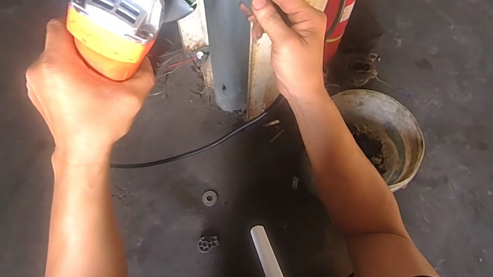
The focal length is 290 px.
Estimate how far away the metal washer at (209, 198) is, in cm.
84.1
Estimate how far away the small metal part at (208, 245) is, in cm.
78.2
